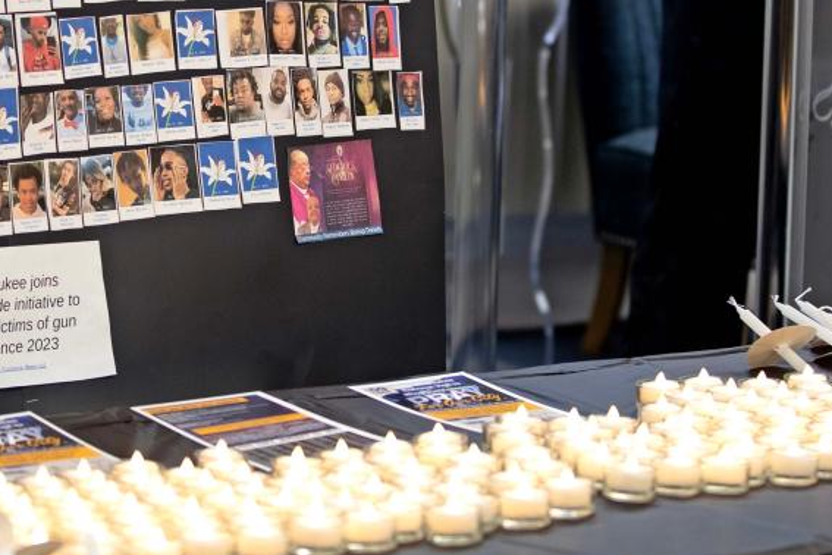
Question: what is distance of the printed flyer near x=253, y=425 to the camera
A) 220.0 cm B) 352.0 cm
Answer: B

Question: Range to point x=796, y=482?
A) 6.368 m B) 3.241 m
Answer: B

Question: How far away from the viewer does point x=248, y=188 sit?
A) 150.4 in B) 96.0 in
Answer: A

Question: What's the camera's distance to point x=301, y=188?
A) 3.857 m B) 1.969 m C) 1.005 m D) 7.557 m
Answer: A

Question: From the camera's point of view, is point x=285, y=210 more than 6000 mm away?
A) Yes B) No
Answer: B

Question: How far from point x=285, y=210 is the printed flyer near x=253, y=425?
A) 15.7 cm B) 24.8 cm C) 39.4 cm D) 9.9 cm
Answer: C

